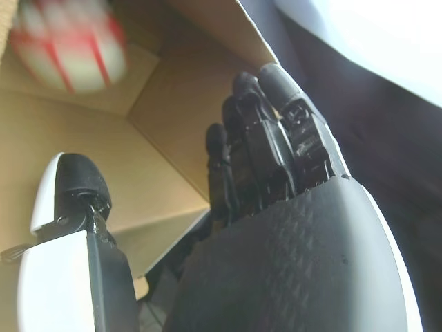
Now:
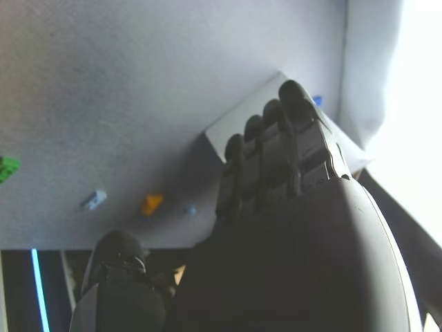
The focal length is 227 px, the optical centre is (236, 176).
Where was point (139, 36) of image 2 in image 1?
out of view
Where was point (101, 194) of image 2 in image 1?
out of view
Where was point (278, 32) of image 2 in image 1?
out of view
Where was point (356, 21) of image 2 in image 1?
out of view
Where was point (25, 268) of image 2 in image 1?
out of view
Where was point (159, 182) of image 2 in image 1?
out of view
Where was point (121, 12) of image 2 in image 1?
out of view
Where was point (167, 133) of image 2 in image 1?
out of view
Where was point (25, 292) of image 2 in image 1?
out of view
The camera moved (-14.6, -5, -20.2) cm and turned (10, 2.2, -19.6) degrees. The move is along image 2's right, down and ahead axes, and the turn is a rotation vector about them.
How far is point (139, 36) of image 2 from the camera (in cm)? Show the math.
In image 1: out of view, so can't triangulate
Estimated depth ≈ 19.7 cm
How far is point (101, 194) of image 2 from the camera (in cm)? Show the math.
In image 1: out of view, so can't triangulate
Estimated depth ≈ 33.5 cm
